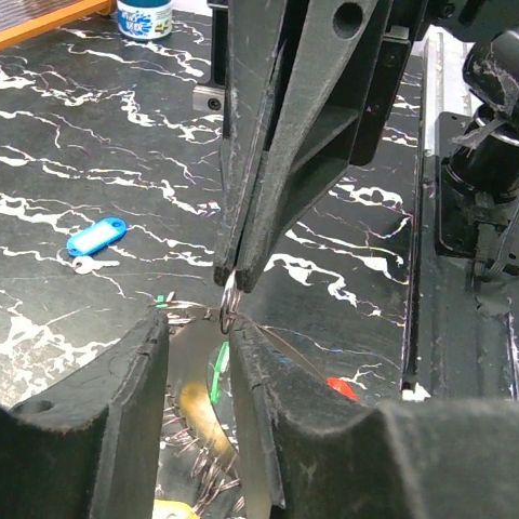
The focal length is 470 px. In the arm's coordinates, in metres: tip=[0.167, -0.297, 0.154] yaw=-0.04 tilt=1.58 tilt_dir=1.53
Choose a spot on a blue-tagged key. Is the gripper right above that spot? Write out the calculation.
Blue-tagged key: pixel (93, 238)
Going straight down, the gripper lands at: (183, 461)
Gap right in the picture ≈ -0.071 m
Gap up in the picture ≈ 0.157 m
Picture right, in the arm's axes = (cos(yaw), sin(yaw)) = (cos(-0.04), sin(-0.04)) = (0.999, -0.040)
Picture up, in the arm's axes = (-sin(yaw), cos(yaw)) = (0.040, 0.999)
Move = gap right × picture right + gap up × picture up = -0.071 × (0.999, -0.040) + 0.157 × (0.040, 0.999) = (-0.065, 0.160) m
Goal = tip + move = (0.167, -0.297) + (-0.065, 0.160) = (0.102, -0.137) m
Length of the move = √((-0.065)² + 0.160²) = 0.173 m
Lined up (within 0.02 m)? 0.173 ≥ 0.02, so no
